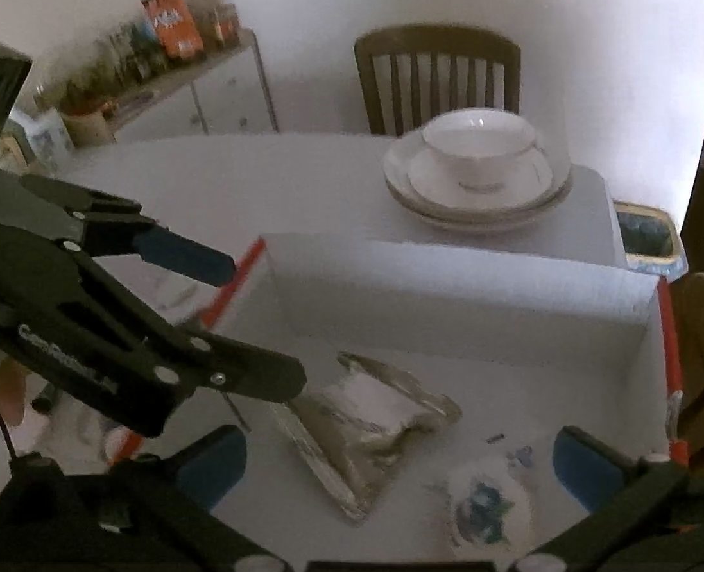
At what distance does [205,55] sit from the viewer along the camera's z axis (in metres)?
1.173

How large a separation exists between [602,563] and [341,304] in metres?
0.291

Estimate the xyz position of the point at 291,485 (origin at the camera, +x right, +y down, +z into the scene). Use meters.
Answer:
(-0.044, 0.132, 0.301)

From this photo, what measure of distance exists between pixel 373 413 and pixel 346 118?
104.7 cm

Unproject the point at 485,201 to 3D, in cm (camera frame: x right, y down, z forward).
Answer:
(12.2, -8.0, 42.8)

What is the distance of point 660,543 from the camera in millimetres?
51

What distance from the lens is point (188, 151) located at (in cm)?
76.6

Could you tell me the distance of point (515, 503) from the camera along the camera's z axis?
258 mm

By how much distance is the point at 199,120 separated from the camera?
1.268 m

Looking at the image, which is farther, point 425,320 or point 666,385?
point 425,320

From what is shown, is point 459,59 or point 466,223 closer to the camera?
point 466,223

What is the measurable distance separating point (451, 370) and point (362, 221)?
23.8 cm

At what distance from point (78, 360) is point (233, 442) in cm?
5.5

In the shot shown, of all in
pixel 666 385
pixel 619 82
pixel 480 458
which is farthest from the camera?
pixel 619 82

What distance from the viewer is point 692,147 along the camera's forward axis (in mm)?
889

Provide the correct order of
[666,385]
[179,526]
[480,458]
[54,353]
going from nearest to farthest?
[179,526]
[54,353]
[666,385]
[480,458]

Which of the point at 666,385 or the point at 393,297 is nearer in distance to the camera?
the point at 666,385

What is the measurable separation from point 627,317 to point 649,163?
0.944m

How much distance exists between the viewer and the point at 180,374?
0.144 metres

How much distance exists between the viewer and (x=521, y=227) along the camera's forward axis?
445mm

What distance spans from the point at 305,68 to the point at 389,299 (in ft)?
3.260

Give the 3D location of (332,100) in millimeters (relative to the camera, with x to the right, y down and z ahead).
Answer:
(-61, -480, 1181)

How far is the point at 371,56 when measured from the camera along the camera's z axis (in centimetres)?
102.6
